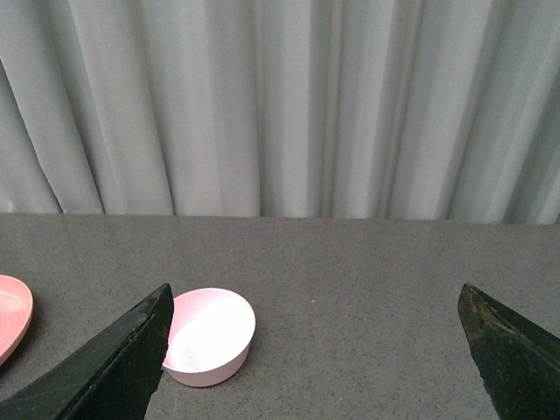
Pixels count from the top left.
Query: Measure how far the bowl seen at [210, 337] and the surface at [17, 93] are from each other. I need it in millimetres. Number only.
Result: 502
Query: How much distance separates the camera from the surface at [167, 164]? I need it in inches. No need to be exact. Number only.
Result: 26
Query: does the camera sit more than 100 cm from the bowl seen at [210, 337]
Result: no
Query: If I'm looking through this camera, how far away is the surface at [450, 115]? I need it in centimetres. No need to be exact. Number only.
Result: 59
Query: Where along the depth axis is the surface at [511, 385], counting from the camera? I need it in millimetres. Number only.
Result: 79
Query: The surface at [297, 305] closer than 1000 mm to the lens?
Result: yes
